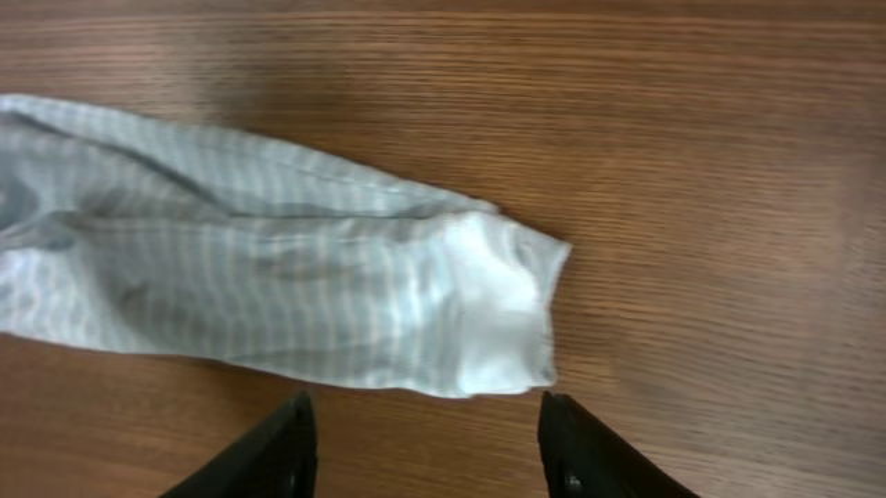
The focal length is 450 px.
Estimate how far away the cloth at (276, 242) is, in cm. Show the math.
Real span ≈ 10.9 cm
Opposite edges: (258, 368), (291, 145)
Span in the image = √((291 - 258)² + (368 - 145)²) = 225 px
Depth = focal length · real span / span in the image = 450 · 10.9 / 225 = 21.8 cm
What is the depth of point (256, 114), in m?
0.201
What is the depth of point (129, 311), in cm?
22.8
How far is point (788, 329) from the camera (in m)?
0.176
